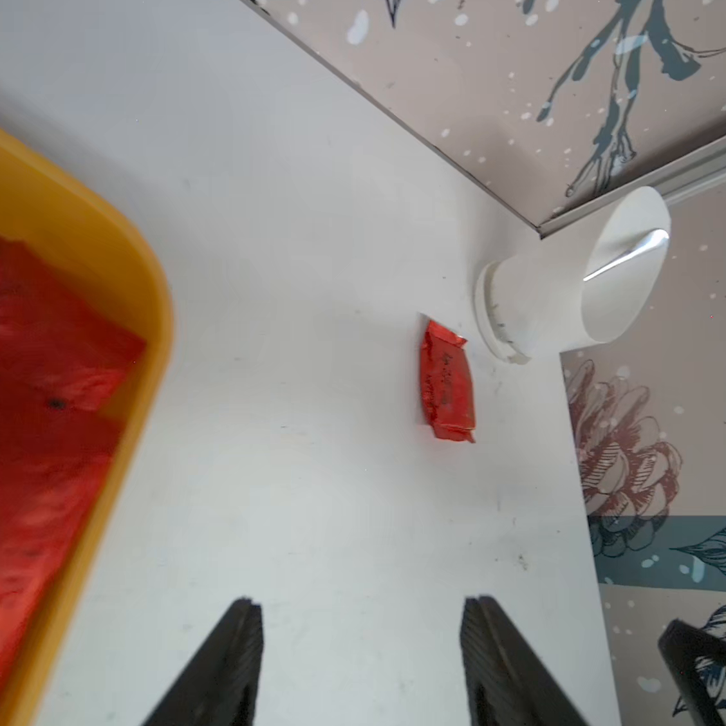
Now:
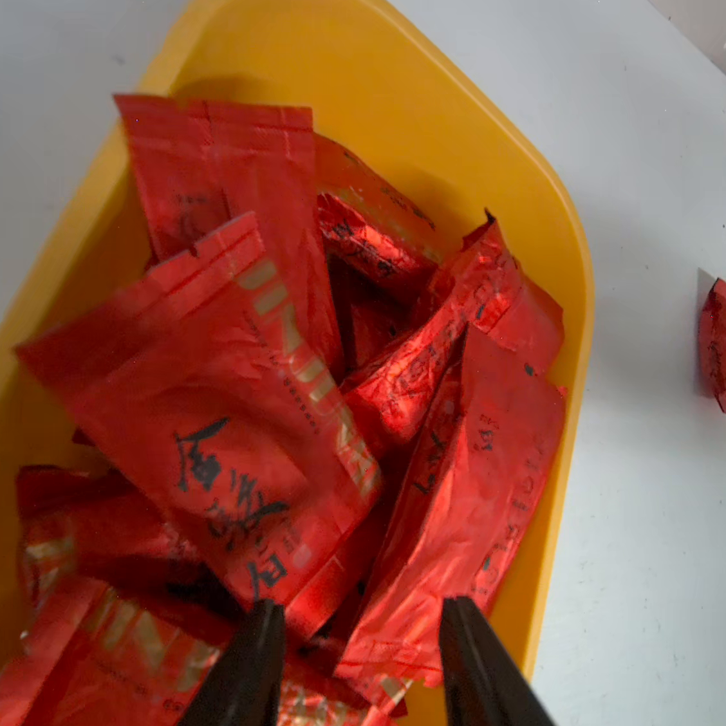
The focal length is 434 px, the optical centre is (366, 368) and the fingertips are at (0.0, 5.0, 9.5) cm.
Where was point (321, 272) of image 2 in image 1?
out of view
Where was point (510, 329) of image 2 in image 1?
[24, 363]
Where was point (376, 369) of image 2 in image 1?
out of view
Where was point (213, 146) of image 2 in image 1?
out of view
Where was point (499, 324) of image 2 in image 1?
[2, 357]
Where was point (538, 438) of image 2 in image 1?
[57, 476]
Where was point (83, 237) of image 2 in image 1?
out of view
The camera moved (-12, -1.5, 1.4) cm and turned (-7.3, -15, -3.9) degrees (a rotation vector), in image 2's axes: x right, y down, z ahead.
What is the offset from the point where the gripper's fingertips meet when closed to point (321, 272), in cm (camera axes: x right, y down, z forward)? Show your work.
Same point in image 1: out of view, so can't triangulate
Estimated depth ~ 13.5 cm
Right of the camera ~ -1.4 cm
Down from the camera ~ -2.8 cm
Offset = (right, down, depth) - fingertips = (-1.4, -2.8, 13.5) - (0.0, 5.0, 9.5) = (-1.4, -7.8, 4.0) cm
Between the fingers? no
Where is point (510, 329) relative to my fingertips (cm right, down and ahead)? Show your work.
Same point in image 1: (24, 363)
Lens distortion: small
Corrected for the turn = (24, 363) rotated by (7.3, 15, 3.9) degrees = (180, 295)
Disparity in x = 180 - 510 = -330 px
Pixels from centre = 180 - 366 = -186 px
Depth = (focal length * move right - pixels from centre * move ahead) / disparity = (434 * (-12) - (-186) * 1.4) / (-330) = (-5208 - (-260.4)) / (-330) = -4947.6 / (-330) = 15.0 cm
Right of the camera = (x - centre x) * depth / focal length = (510 - 366) * 15.0 / 434 = 5.0 cm
Down from the camera = (y - centre y) * depth / focal length = (329 - 368) * 15.0 / 434 = -1.3 cm
Offset = (right, down, depth) - fingertips = (5.0, -1.3, 15.0) - (0.0, 5.0, 9.5) = (5.0, -6.3, 5.5) cm
Between the fingers? no
